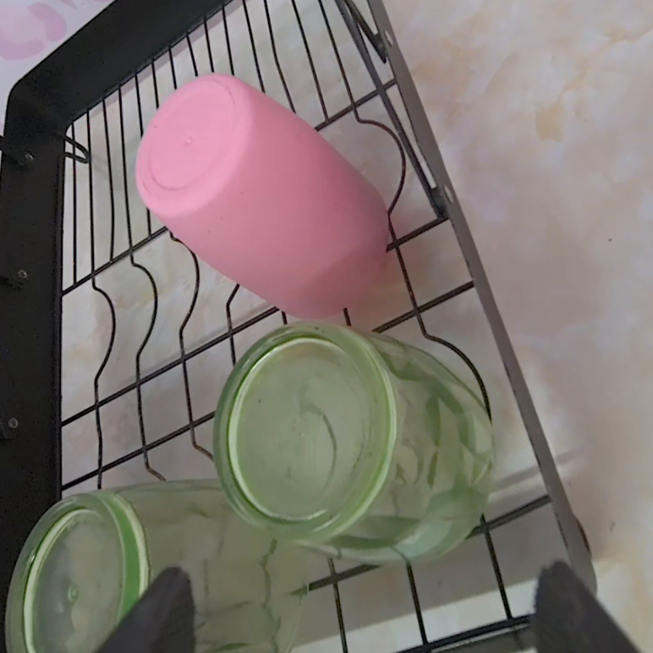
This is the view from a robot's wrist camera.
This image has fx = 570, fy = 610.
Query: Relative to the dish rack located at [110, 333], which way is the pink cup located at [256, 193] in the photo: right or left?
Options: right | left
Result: right
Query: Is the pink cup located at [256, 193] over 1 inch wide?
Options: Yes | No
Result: Yes
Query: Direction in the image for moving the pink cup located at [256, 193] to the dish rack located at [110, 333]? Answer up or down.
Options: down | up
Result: down
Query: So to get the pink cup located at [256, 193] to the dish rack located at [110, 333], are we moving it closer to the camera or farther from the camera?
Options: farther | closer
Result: farther
